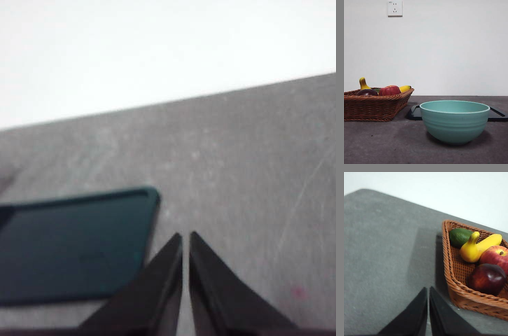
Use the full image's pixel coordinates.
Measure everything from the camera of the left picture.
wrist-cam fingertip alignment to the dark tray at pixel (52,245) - Left by 148 mm, down by 138 mm
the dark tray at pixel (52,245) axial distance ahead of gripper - 196 mm
